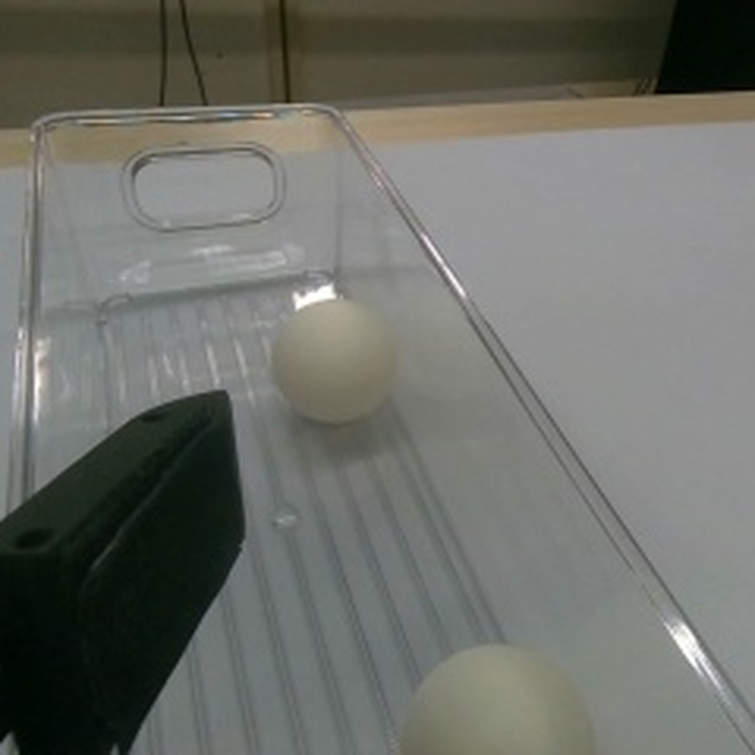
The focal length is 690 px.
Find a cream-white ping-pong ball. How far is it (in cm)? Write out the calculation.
Pixel: (335, 350)
Endpoints: (333, 300), (333, 423)
Span in pixels = 423 - 300 = 123 px
Actual span: about 4.0 cm
Depth = focal length * actual span / span in pixels = 690 * 4.0 / 123 = 22.4 cm
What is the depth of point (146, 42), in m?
1.258
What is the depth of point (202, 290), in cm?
27.7
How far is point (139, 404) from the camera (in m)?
0.232
